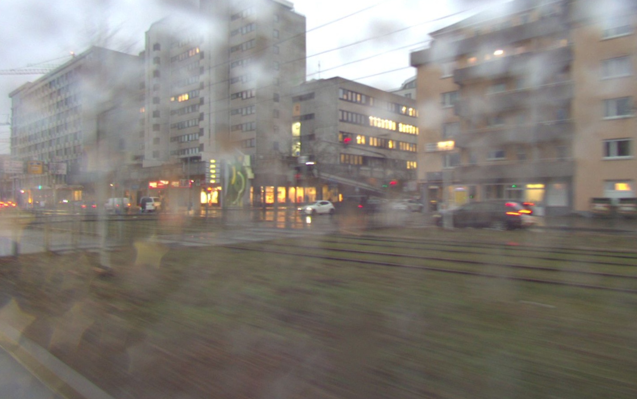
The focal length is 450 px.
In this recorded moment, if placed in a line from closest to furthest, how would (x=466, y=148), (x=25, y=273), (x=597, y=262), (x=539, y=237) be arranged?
(x=25, y=273) → (x=597, y=262) → (x=539, y=237) → (x=466, y=148)

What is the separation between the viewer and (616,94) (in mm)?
29642

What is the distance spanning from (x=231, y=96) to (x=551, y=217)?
60.1m

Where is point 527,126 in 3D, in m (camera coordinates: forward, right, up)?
(35.12, 16.89, 5.71)

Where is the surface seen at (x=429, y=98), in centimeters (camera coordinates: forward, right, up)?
(4126, 1050, 929)

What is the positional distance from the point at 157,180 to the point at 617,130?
61.8 metres

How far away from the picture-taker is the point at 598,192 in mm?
30517

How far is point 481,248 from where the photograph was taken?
43.2 feet

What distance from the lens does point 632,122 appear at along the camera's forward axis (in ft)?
95.4

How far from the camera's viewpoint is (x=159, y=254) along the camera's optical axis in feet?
40.8

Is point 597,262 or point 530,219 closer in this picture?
point 597,262

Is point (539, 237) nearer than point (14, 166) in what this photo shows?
Yes

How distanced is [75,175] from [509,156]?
6528 cm

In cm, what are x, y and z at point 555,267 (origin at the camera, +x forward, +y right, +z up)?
(922, 498, -140)

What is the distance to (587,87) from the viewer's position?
3084 cm

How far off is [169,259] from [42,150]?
230 feet

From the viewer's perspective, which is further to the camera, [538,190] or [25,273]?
[538,190]

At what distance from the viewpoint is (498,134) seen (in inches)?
1388

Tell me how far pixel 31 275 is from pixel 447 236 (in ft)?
43.0

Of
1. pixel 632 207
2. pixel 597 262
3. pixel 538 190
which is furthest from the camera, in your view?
pixel 538 190

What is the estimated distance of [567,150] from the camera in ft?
109

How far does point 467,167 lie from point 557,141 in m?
7.58

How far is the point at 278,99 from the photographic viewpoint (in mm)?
78468
